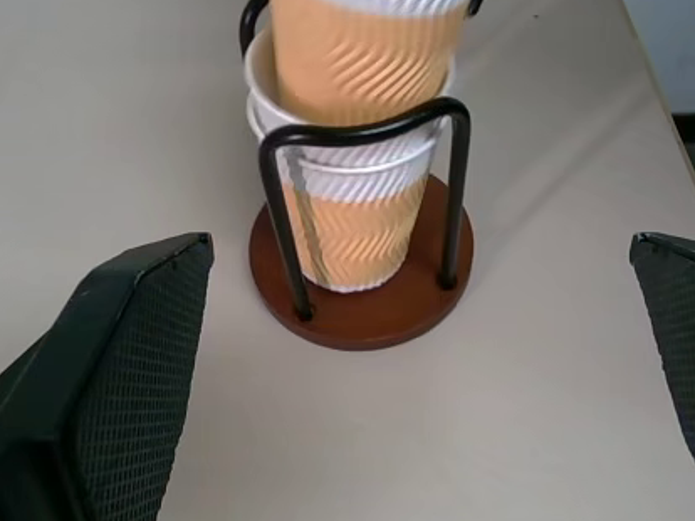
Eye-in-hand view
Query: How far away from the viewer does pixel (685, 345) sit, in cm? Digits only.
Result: 9.0
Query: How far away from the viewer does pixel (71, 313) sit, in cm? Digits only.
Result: 7.2
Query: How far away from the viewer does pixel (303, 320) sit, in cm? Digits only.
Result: 28.8
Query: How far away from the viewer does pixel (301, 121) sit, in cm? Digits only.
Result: 21.3
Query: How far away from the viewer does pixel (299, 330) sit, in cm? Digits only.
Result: 28.9
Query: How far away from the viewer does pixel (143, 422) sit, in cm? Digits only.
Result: 7.6
